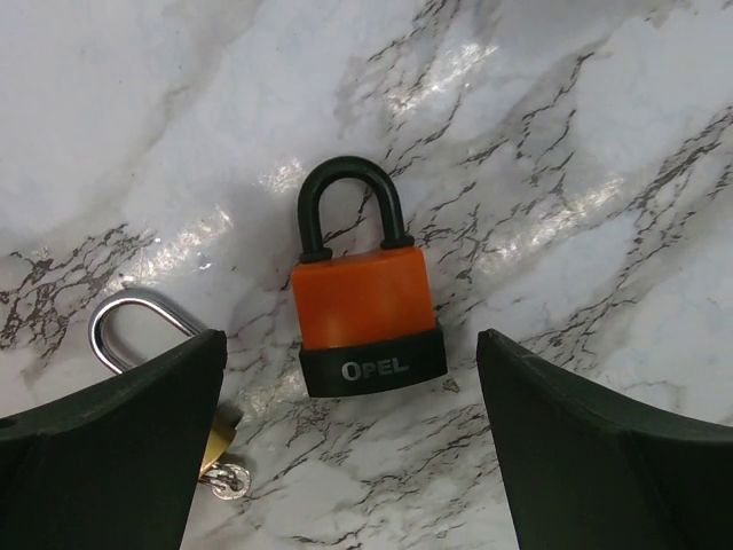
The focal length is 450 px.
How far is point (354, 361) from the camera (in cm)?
13.7
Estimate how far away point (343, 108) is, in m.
0.14
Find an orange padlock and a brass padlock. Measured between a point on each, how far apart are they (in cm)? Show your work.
Orange padlock: at (372, 335), depth ~ 13.7 cm
Brass padlock: at (230, 480), depth ~ 17.2 cm
Gap across the image ~ 8.2 cm
Depth gap = 17.2 - 13.7 = 3.5 cm
Distance = sqrt(gap across the image**2 + depth gap**2) = sqrt(8.2**2 + 3.5**2) = 8.9 cm
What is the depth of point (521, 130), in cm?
14.2
